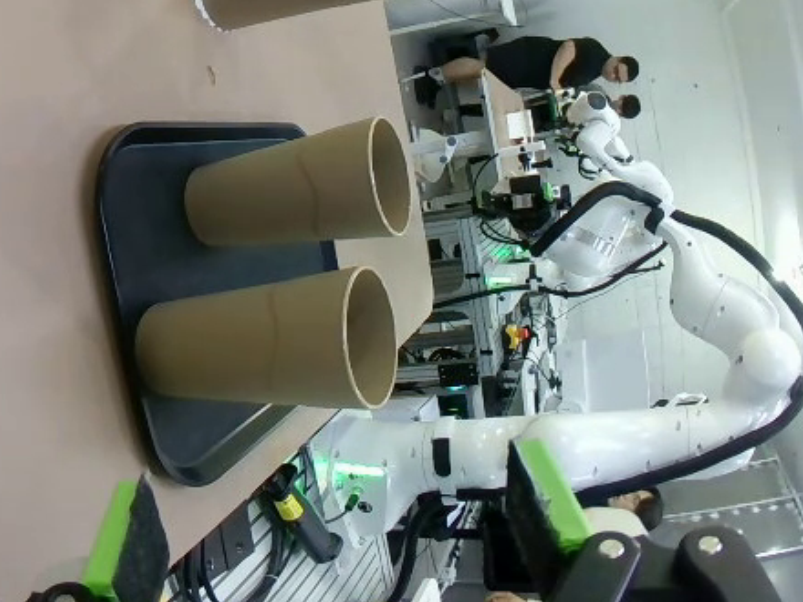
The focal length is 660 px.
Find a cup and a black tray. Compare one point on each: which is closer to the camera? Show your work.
Cup: at (305, 340), depth ≈ 36.3 cm
Black tray: at (156, 261), depth ≈ 45.7 cm
Compare the depths: 36.3 < 45.7
Answer: cup
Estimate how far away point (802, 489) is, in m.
2.870
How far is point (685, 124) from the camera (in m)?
3.696
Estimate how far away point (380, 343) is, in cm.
42.6
